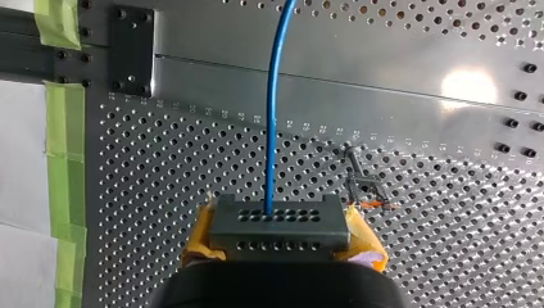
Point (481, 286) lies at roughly 0.497 meters from the camera.
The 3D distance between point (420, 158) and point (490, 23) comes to 0.160 meters.
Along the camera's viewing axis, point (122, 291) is 0.551 meters out.
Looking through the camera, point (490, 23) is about 0.410 meters away.
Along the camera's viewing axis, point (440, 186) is 0.465 meters out.
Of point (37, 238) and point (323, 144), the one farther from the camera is point (37, 238).
